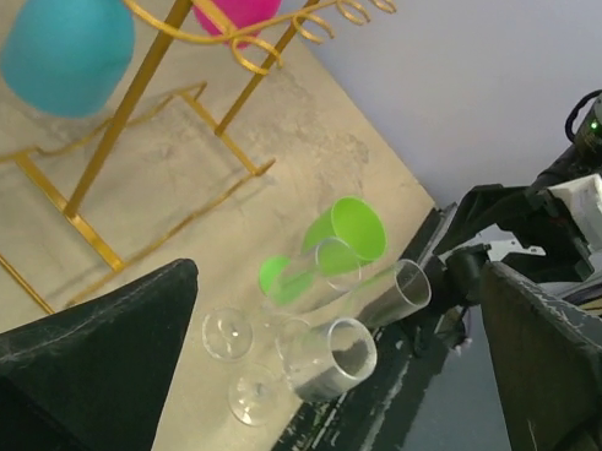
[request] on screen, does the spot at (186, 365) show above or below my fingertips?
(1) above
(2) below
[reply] 2
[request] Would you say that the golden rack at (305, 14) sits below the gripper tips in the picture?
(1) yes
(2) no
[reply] 2
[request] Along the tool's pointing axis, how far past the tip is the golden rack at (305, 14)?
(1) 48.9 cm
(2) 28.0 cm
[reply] 2
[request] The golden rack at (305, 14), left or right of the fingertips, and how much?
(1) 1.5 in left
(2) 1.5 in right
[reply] 1
